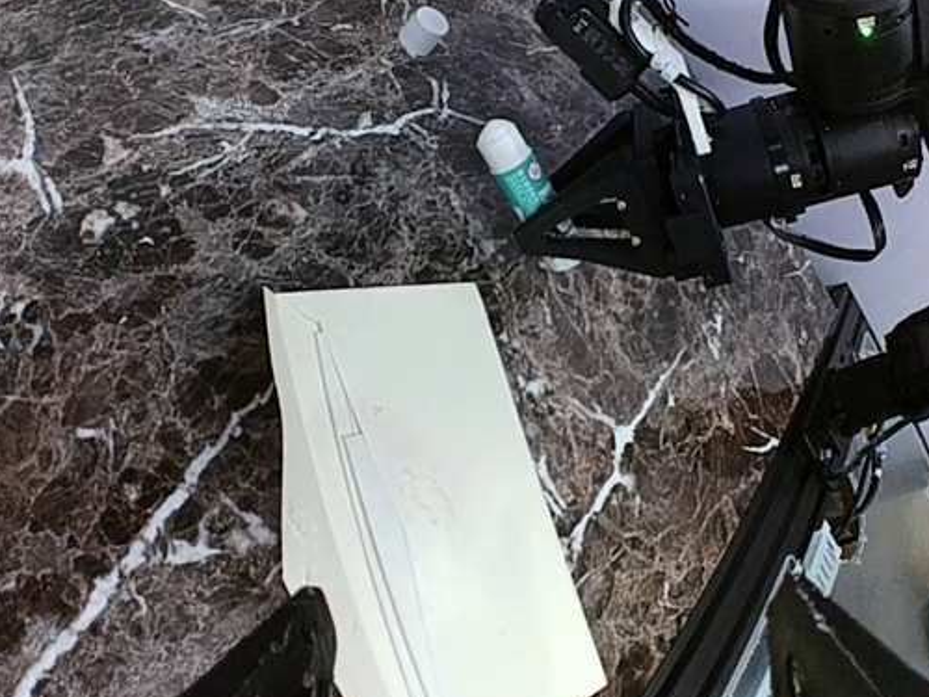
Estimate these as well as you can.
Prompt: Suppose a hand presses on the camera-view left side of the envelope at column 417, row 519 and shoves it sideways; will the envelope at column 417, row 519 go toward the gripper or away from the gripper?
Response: Toward the gripper.

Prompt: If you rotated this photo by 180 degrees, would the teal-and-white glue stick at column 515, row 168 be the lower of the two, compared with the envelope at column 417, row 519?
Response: Yes.

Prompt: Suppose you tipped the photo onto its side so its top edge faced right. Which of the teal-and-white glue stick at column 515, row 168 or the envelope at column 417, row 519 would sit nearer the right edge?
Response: The teal-and-white glue stick.

